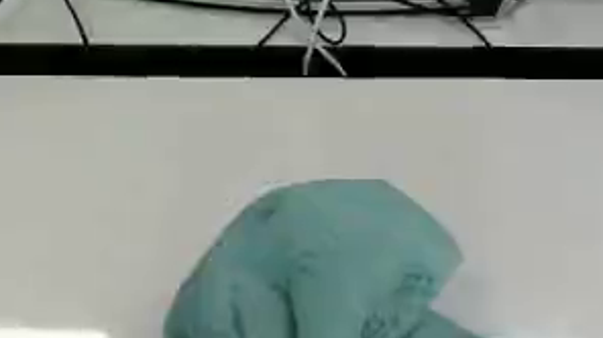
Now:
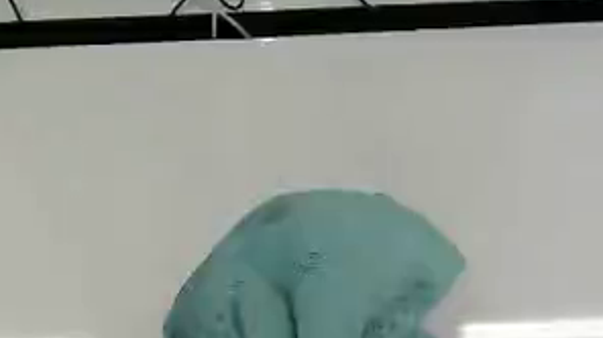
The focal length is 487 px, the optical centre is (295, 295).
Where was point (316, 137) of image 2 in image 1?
[431, 212]
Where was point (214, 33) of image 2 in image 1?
[306, 70]
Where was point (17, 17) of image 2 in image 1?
[81, 38]
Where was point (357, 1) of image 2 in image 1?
[476, 39]
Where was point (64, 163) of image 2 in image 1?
[130, 227]
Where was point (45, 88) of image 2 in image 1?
[111, 128]
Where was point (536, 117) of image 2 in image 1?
out of view
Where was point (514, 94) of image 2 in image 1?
out of view
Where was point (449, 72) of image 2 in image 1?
[588, 137]
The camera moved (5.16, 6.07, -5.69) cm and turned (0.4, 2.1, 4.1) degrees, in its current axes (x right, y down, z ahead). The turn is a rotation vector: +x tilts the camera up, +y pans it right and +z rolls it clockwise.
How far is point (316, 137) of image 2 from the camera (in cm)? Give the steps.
Same point in image 1: (431, 212)
Lens distortion: small
With the camera's turn undone = (431, 212) rotated by (-0.4, -2.1, -4.1) degrees = (406, 207)
Disparity in x = 406 − 316 = 90 px
Pixels from centre = 406 − 295 = 111 px
Depth = (focal length × move right − pixels from centre × move ahead) ÷ disparity = (487 × 5.16 − 111 × (-5.69)) ÷ 90 = (2512.92 − (-631.59)) ÷ 90 = 3144.51 ÷ 90 = 34.9 cm
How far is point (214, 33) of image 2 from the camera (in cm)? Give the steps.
Same point in image 1: (306, 70)
Lens distortion: small
With the camera's turn undone = (306, 70) rotated by (-0.4, -2.1, -4.1) degrees = (272, 74)
Disparity in x = 272 − 214 = 58 px
Pixels from centre = 272 − 295 = -23 px
Depth = (focal length × move right − pixels from centre × move ahead) ÷ disparity = (487 × 5.16 − (-23) × (-5.69)) ÷ 58 = (2512.92 − 130.87) ÷ 58 = 2382.05 ÷ 58 = 41.1 cm
